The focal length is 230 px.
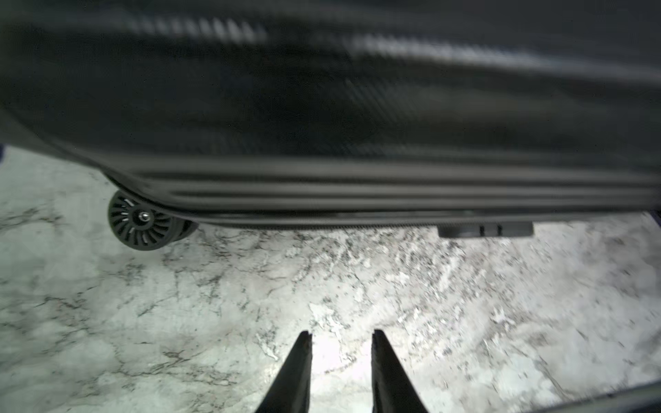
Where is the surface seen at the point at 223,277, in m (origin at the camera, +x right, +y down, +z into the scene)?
(-0.111, 0.062, 0.226)

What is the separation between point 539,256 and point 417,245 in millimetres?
160

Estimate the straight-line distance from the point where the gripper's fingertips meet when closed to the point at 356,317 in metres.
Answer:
0.156

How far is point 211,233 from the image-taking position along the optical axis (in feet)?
0.751

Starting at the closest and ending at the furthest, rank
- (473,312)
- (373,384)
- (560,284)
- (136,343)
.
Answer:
(373,384) < (136,343) < (473,312) < (560,284)

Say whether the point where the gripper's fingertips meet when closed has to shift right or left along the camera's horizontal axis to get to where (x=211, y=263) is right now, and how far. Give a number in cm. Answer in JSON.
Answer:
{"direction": "left", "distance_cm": 12.3}

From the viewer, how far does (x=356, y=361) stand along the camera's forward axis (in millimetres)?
234

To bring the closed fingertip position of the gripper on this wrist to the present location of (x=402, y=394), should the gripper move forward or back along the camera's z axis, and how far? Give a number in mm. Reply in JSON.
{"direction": "back", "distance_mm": 33}

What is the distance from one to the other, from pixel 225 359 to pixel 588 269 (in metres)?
0.432

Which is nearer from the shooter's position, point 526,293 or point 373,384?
point 373,384

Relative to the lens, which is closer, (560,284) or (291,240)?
(291,240)

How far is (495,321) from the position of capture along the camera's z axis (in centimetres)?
26.2

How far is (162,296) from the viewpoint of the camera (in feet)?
0.708

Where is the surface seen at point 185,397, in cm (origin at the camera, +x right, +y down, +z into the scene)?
(-13.7, 15.9, 20.8)

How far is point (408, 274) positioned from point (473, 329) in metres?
0.093

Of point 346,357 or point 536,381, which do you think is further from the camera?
point 536,381

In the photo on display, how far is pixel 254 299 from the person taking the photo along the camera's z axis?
227mm

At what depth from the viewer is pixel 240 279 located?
22.8 cm

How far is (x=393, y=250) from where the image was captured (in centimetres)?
25.5

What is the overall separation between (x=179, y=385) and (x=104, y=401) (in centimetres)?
6.0

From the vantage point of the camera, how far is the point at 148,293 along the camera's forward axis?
21.4 cm

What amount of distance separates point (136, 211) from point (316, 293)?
17.1 centimetres

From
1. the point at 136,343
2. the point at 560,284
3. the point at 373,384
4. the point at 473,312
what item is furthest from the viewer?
the point at 560,284

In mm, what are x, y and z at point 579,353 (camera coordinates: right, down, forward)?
(290, 160, 274)

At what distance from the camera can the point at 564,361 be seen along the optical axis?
0.270 m

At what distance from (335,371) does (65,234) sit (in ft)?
0.916

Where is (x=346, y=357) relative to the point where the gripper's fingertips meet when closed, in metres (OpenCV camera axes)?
(0.010, 0.089, 0.138)
